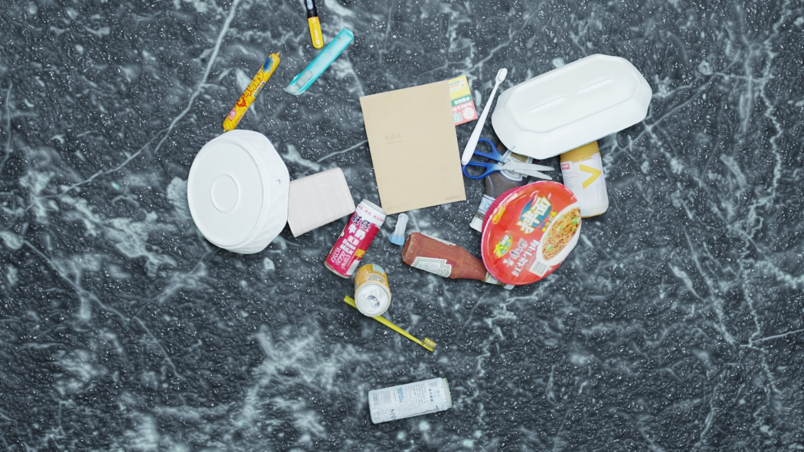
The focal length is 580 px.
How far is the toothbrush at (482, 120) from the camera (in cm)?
99.2
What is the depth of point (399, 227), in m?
1.007
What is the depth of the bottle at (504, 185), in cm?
100.8
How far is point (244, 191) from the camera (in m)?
0.911
